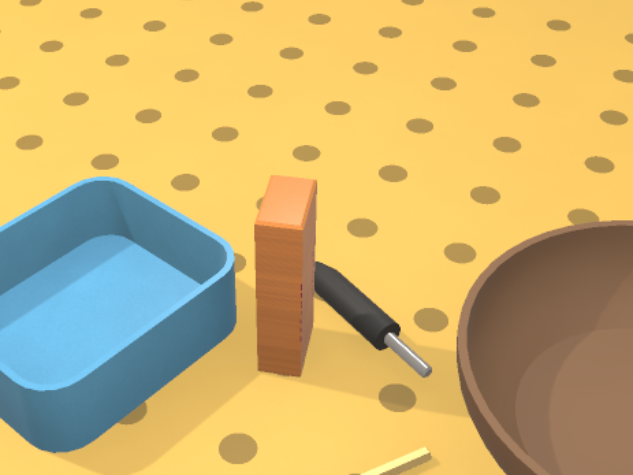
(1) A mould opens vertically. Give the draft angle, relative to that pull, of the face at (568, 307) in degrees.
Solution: 47
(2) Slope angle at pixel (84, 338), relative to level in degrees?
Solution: 0
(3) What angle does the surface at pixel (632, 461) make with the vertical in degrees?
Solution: 90
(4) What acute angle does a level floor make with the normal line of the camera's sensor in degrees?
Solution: 40
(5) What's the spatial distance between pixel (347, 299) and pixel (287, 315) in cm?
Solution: 3.4
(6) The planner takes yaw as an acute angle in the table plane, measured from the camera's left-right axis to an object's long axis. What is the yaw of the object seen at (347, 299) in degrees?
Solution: 53
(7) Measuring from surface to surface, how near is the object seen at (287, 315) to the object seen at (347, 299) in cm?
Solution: 0.8
